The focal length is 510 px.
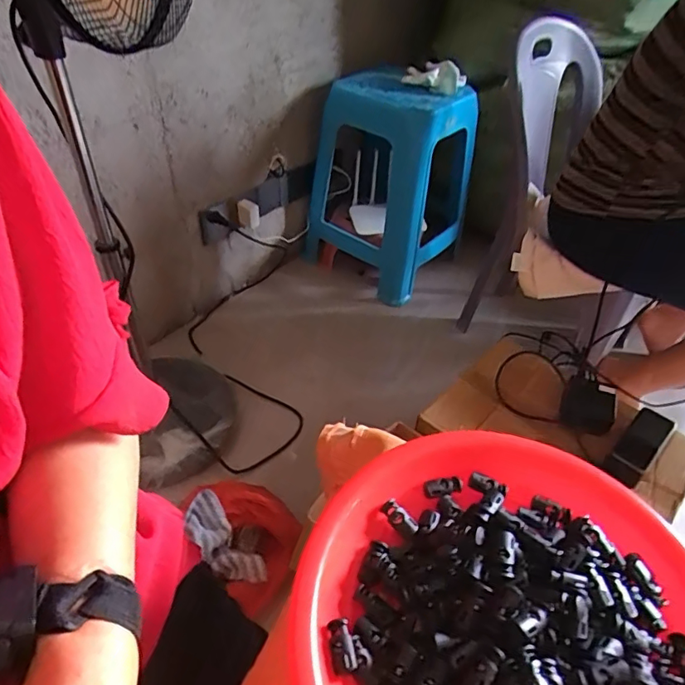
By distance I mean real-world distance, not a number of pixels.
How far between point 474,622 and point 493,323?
1.155m

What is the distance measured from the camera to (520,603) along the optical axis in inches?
11.40

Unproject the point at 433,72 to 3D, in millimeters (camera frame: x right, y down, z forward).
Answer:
(198, -590, 1115)

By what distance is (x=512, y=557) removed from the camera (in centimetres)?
30.7

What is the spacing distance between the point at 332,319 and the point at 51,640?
45.10 inches

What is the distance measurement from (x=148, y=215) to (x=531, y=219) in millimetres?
875

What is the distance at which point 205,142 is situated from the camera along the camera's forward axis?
1.050 meters

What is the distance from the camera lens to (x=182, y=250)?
3.648 feet

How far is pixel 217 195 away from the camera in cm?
112.6

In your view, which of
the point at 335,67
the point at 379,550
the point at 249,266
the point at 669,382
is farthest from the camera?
the point at 249,266

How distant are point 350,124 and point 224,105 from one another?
30.8 centimetres

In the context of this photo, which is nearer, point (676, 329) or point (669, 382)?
point (669, 382)

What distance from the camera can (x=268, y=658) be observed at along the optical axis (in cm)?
29.7

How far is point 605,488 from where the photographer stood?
1.183 feet

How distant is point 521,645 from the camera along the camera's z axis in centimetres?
27.5

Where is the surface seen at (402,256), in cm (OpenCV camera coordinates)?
(15.5, -22.2, 131.7)

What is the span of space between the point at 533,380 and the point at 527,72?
2.270 ft

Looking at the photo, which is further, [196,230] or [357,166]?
[357,166]

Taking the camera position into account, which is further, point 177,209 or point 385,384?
point 385,384

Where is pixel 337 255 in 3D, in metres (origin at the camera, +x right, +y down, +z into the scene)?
(-0.012, -0.231, 1.344)

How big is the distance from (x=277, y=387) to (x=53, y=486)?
40.99 inches

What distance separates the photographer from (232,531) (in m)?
0.836

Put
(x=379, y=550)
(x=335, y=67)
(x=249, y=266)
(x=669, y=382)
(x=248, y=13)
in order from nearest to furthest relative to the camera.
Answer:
(x=379, y=550), (x=248, y=13), (x=669, y=382), (x=335, y=67), (x=249, y=266)
